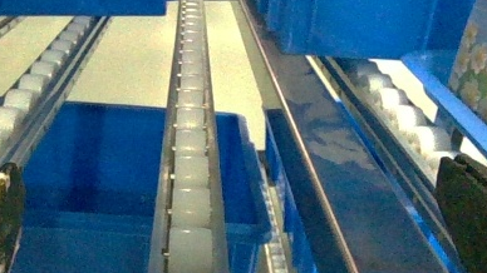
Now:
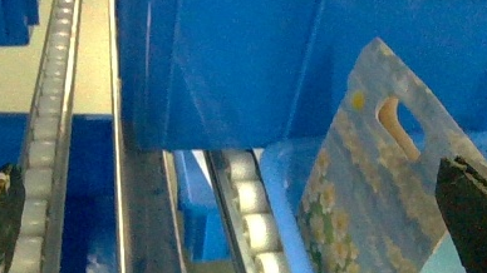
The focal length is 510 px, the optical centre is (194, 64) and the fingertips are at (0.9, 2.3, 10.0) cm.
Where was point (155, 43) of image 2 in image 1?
out of view
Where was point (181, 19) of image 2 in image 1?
out of view
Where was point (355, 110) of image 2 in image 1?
out of view
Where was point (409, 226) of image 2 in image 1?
out of view
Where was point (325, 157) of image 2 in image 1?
[473, 27]
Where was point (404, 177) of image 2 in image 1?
out of view
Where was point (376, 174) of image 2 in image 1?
out of view
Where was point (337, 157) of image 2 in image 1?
[486, 18]
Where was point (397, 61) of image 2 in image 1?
out of view
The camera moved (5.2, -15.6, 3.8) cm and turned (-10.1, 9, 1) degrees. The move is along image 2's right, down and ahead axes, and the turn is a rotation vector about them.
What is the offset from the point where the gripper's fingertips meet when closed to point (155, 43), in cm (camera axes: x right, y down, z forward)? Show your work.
In image 1: out of view, so can't triangulate
Depth ~ 34.5 cm
Right of the camera = (x - centre x) * depth / focal length = (155 - 194) * 34.5 / 510 = -2.6 cm
Down from the camera = (y - centre y) * depth / focal length = (43 - 64) * 34.5 / 510 = -1.4 cm
Offset = (right, down, depth) - fingertips = (-2.6, -1.4, 34.5) - (0.9, 2.3, 10.0) = (-3.5, -3.7, 24.5) cm
Would closing now pinch that exact spot? no
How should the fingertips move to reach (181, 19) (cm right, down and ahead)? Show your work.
In image 1: out of view, so can't triangulate
Depth ~ 33.7 cm
Right of the camera = (x - centre x) * depth / focal length = (181 - 194) * 33.7 / 510 = -0.9 cm
Down from the camera = (y - centre y) * depth / focal length = (19 - 64) * 33.7 / 510 = -3.0 cm
Offset = (right, down, depth) - fingertips = (-0.9, -3.0, 33.7) - (0.9, 2.3, 10.0) = (-1.8, -5.3, 23.7) cm
Would closing now pinch that exact spot? no
